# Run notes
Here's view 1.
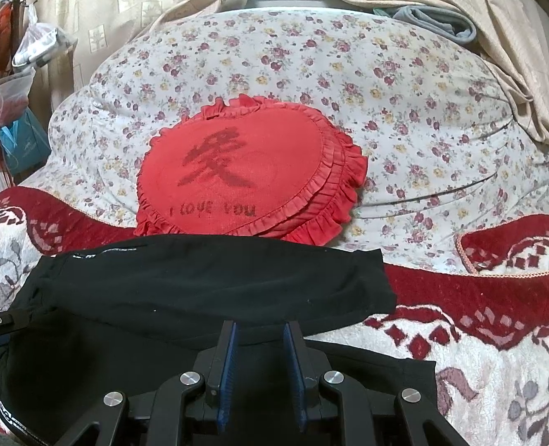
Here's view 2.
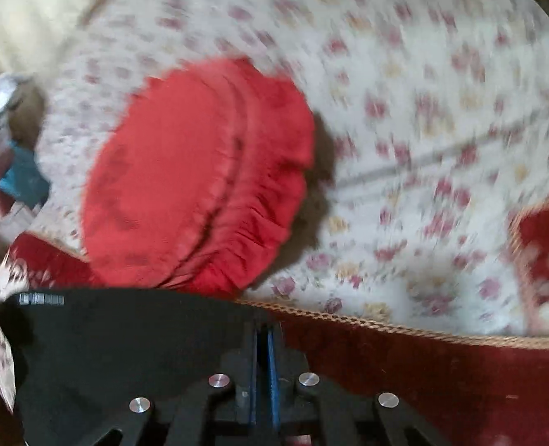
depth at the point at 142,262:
26.1cm
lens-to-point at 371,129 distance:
27.0cm
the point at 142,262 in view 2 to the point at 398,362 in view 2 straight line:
27.2cm
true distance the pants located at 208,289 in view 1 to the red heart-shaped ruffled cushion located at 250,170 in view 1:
19.7cm
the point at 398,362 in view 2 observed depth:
14.7cm
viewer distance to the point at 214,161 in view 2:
24.1cm
